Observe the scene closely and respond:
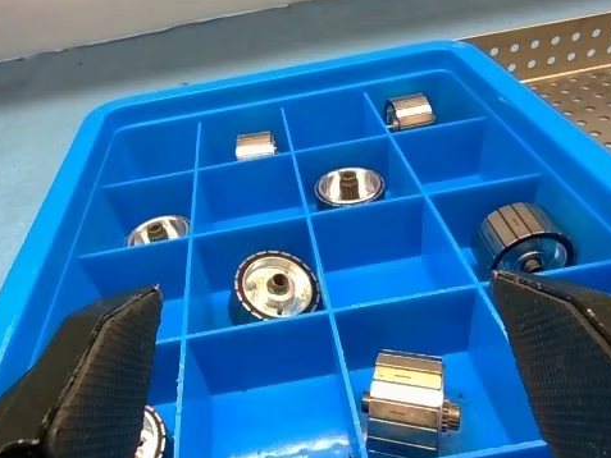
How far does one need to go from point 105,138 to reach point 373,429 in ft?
0.710

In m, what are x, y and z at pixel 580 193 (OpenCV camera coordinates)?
(0.105, -0.014, 0.198)

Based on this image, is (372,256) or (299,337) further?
(372,256)

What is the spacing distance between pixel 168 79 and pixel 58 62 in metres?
0.205

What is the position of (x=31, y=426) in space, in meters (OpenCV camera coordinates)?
(-0.033, 0.024, 0.058)

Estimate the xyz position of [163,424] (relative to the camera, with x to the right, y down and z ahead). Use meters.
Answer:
(-0.048, 0.065, 0.166)

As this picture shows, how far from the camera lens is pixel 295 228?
226 millimetres

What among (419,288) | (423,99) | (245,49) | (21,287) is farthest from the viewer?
(245,49)

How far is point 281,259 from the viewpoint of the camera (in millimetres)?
215

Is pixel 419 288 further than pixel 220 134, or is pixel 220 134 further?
pixel 220 134

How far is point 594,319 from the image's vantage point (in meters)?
0.075

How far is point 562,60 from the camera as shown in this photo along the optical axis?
16.18 inches

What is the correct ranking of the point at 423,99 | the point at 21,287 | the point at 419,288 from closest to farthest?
the point at 21,287
the point at 419,288
the point at 423,99

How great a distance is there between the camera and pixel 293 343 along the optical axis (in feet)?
0.616

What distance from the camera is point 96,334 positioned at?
73mm

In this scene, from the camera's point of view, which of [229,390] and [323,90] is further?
[323,90]

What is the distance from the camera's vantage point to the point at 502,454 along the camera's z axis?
0.134 meters

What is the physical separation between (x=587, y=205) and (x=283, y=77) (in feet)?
0.580

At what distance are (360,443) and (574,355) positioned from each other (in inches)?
3.18

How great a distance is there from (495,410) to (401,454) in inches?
1.74

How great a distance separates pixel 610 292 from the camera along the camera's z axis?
18.4 cm

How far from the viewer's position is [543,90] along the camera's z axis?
398 mm

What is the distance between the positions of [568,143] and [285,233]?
0.123m
